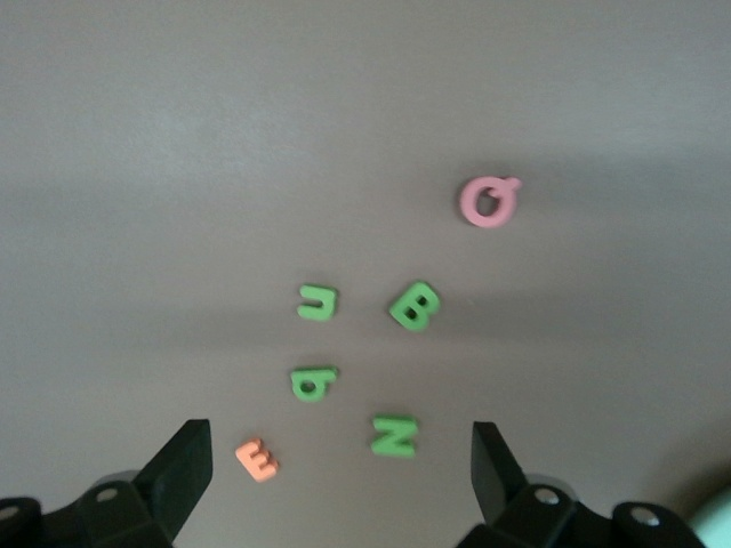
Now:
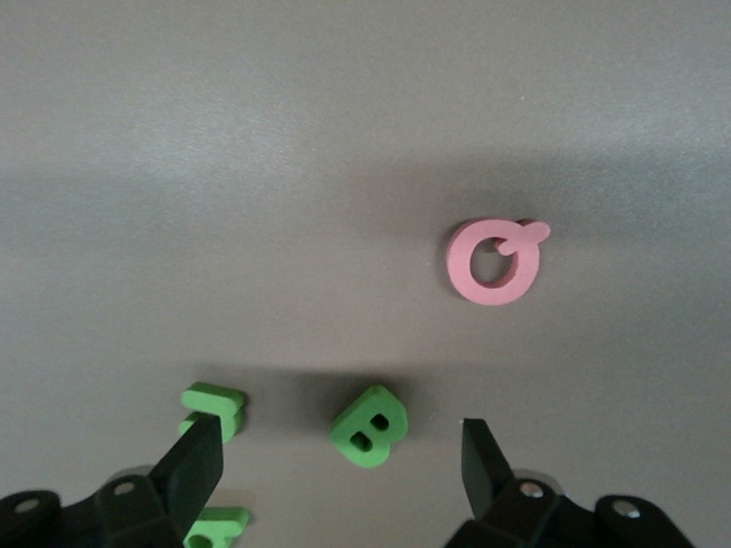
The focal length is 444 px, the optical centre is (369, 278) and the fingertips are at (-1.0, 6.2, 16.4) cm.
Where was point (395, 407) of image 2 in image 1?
[432, 292]
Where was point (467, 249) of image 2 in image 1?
[473, 194]
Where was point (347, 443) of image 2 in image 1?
[402, 315]
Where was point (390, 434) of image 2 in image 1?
[429, 308]
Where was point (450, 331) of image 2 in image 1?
[464, 246]
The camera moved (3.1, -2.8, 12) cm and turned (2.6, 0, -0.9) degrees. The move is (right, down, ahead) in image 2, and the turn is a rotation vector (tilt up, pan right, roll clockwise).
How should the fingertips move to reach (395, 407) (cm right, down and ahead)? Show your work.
In image 1: (432, 292)
Lens distortion: small
With the camera's turn undone = (432, 292) rotated by (-2.6, 0, 0.9) degrees = (432, 313)
Disparity in y = 313 − 407 = -94 px
Pixels from centre = 313 − 278 = 35 px
Depth = (focal length × move down − pixels from centre × move ahead) ÷ disparity = (444 × (-2.8) − 35 × 12) ÷ (-94) = (-1243.2 − 420) ÷ (-94) = -1663.2 ÷ (-94) = 17.7 cm
Right of the camera = (x − centre x) × depth ÷ focal length = (395 − 369) × 17.7 ÷ 444 = 1.0 cm
Down from the camera = (y − centre y) × depth ÷ focal length = (407 − 278) × 17.7 ÷ 444 = 5.1 cm
Offset = (right, down, depth) − fingertips = (1.0, 5.1, 17.7) − (-1.0, 6.2, 16.4) = (2.0, -1.1, 1.3) cm
Would the fingertips close on that exact spot? maybe
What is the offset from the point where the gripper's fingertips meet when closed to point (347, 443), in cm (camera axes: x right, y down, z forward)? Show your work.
In image 1: (402, 315)
Lens distortion: small
With the camera's turn undone = (402, 315) rotated by (-2.6, 0, 0.9) degrees = (401, 336)
Disparity in y = 336 − 443 = -107 px
Pixels from centre = 336 − 278 = 58 px
Depth = (focal length × move down − pixels from centre × move ahead) ÷ disparity = (444 × (-2.8) − 58 × 12) ÷ (-107) = (-1243.2 − 696) ÷ (-107) = -1939.2 ÷ (-107) = 18.1 cm
Right of the camera = (x − centre x) × depth ÷ focal length = (347 − 369) × 18.1 ÷ 444 = -0.9 cm
Down from the camera = (y − centre y) × depth ÷ focal length = (443 − 278) × 18.1 ÷ 444 = 6.7 cm
Offset = (right, down, depth) − fingertips = (-0.9, 6.7, 18.1) − (-1.0, 6.2, 16.4) = (0.1, 0.5, 1.7) cm
Would the fingertips close on that exact spot? no
